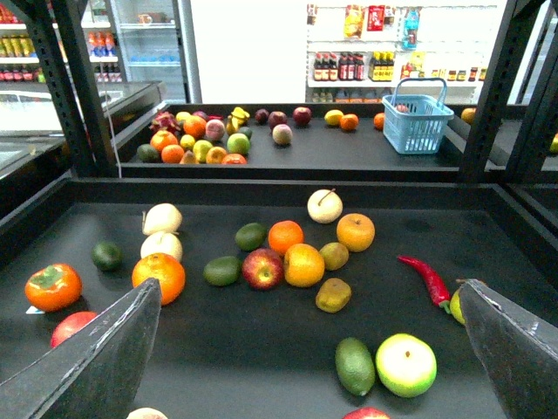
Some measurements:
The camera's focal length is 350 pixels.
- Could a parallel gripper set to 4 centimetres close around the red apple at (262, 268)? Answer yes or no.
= No
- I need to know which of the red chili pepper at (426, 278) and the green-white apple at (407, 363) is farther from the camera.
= red chili pepper
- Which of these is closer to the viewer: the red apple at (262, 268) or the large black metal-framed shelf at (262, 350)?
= large black metal-framed shelf
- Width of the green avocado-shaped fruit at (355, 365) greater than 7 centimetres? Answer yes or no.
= No
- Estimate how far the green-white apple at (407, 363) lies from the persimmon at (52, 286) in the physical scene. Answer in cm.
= 61.1
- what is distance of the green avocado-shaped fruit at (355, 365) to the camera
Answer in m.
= 0.503
